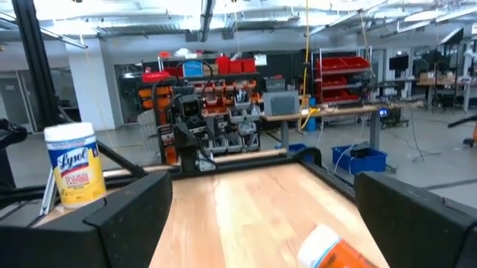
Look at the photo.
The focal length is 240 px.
how much sideways and how much vertical for the gripper to target the orange sealant tube at pixel (x=326, y=252)
In cm, please. Format: JSON Use signs: + is left and up.
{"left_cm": -7.5, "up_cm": -13.4}

Along the direction of approach, how far does the orange sealant tube at pixel (x=326, y=252) lie ahead of the tips? In cm, please. Format: JSON
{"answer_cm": 8.4}

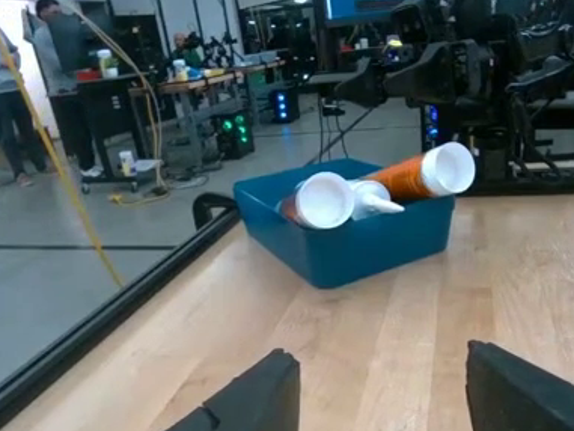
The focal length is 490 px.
Along the direction of approach, how far does the blue bin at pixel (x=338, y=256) lie ahead of the tips? In cm, please. Format: JSON
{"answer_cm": 36.5}

